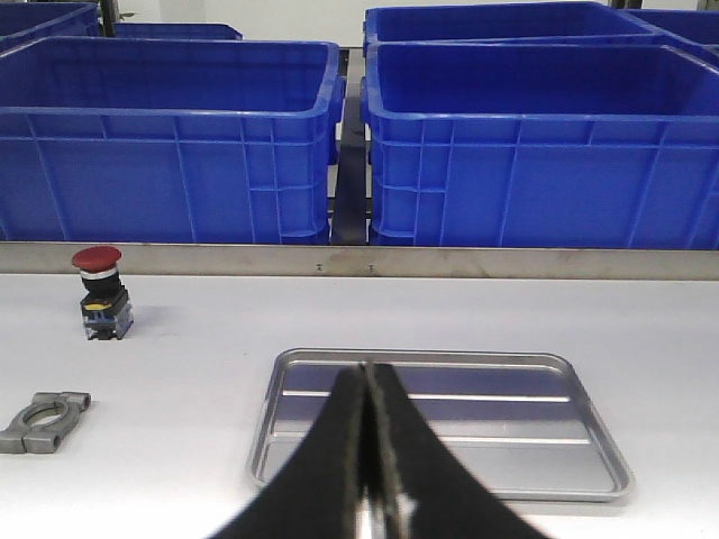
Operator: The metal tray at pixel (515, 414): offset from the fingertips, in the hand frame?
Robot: right: 0.110 m; down: 0.177 m; forward: 0.239 m
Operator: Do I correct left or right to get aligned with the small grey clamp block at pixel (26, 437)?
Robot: left
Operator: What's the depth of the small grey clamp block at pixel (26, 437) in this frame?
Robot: approximately 0.364 m
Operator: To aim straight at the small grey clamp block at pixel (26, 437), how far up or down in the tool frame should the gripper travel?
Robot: down: 0.167 m
